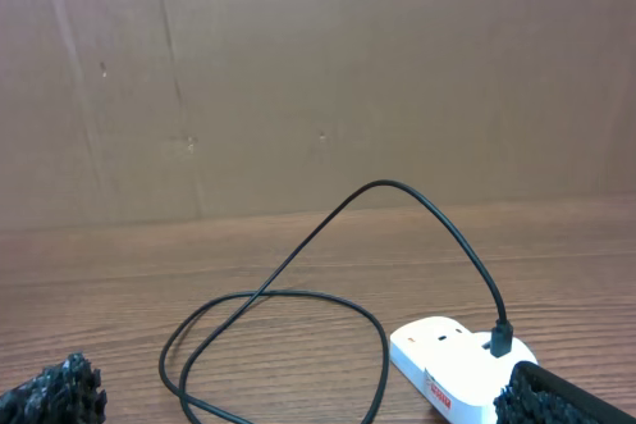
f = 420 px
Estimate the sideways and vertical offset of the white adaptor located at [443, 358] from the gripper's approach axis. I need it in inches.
It's 3.4 in to the right and 4.5 in down in the gripper's frame.
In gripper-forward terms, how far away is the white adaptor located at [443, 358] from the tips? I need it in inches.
5.4 in from the fingertips.
